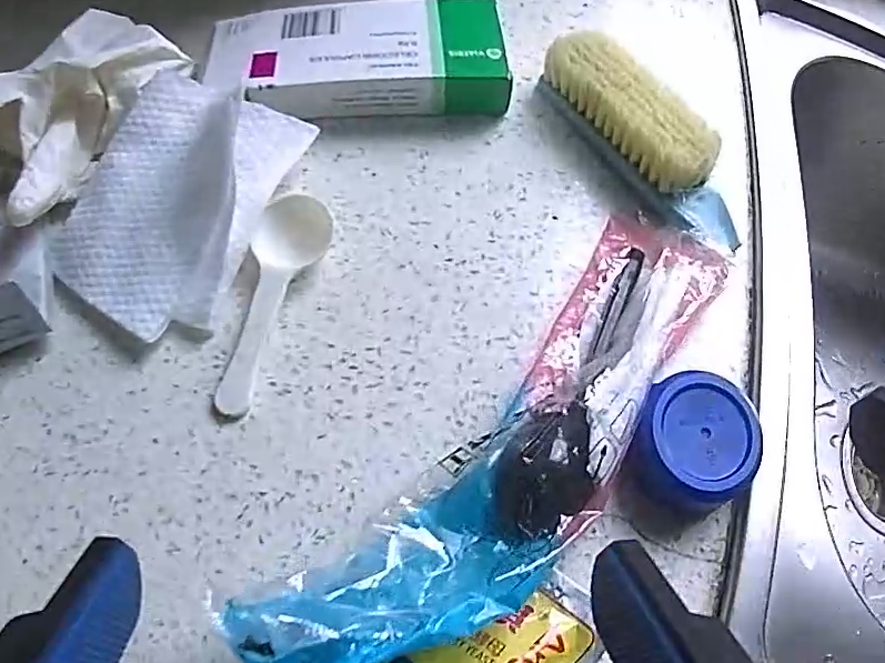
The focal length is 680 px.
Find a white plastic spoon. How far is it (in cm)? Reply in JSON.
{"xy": [292, 238], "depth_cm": 23.7}
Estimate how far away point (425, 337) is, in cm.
22.6
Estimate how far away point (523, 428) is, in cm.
19.0
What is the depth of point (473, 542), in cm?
18.2
